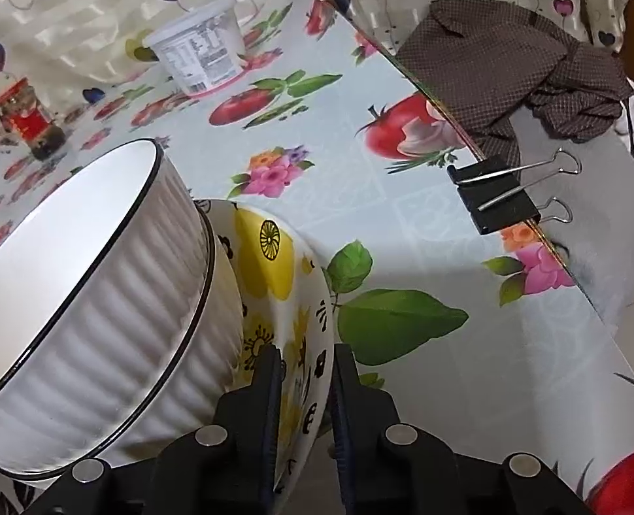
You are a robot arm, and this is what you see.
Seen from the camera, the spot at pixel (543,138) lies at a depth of 48 cm.
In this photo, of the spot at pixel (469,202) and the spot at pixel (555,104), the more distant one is the spot at pixel (555,104).
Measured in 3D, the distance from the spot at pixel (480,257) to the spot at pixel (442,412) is 7 cm.
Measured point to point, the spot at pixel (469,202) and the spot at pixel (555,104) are 41 cm apart.
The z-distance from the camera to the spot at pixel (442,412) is 13 cm.
